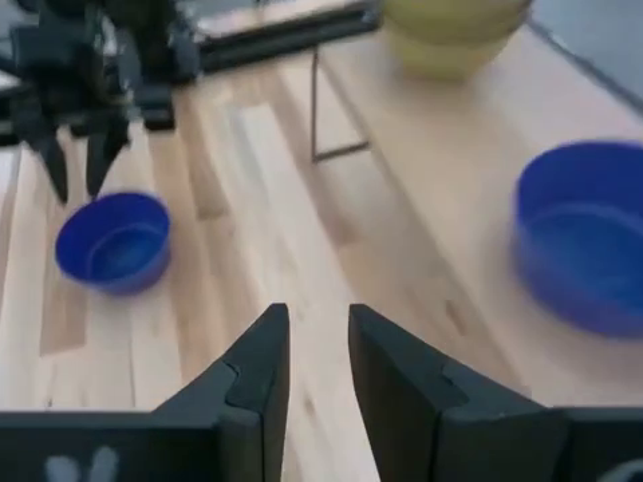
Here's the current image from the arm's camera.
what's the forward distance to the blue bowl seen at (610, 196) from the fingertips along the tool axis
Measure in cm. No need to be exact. 17
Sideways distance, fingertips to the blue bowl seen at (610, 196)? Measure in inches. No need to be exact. 8 to the right
